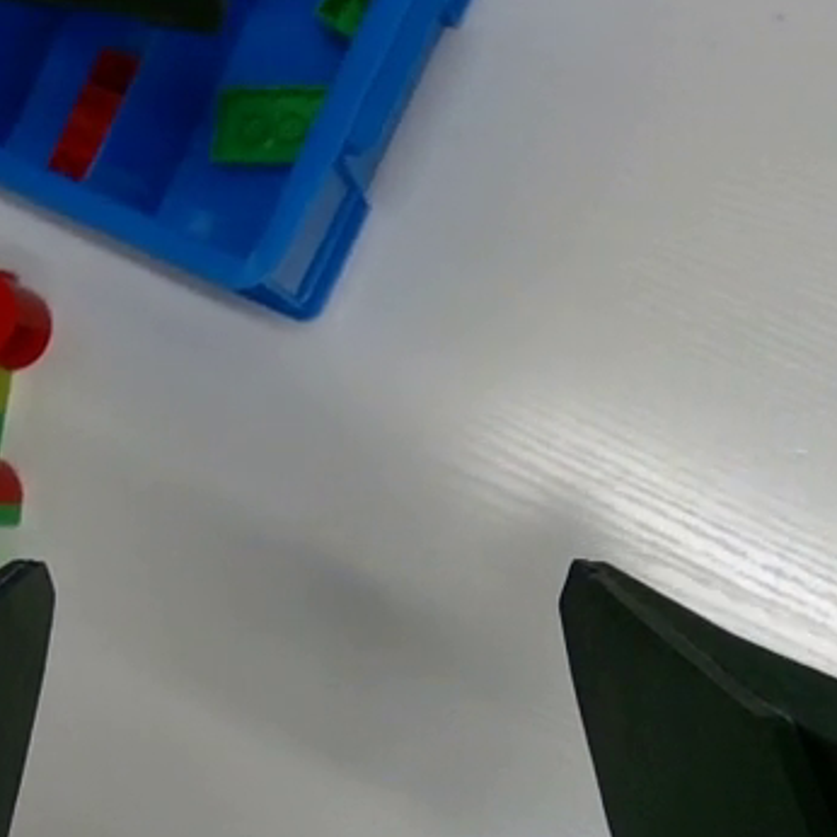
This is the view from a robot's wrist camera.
Suppose a toy car drives from the green lego at 264,119 straight to the photo's right side. Does it have to cross the middle of the photo?
A. no B. yes
B
For a person standing where the camera is and facing the same way, which hand, left or right, is nearer to the green lego at 264,119?
A. left B. right
A
